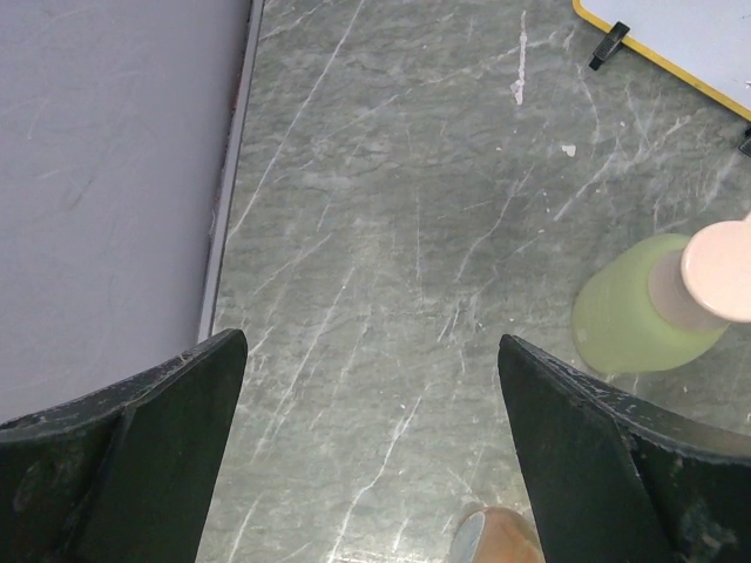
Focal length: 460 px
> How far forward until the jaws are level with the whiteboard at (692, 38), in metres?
0.325
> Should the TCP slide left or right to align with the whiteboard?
right
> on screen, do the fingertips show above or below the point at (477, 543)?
above
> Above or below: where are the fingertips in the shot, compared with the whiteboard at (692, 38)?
below
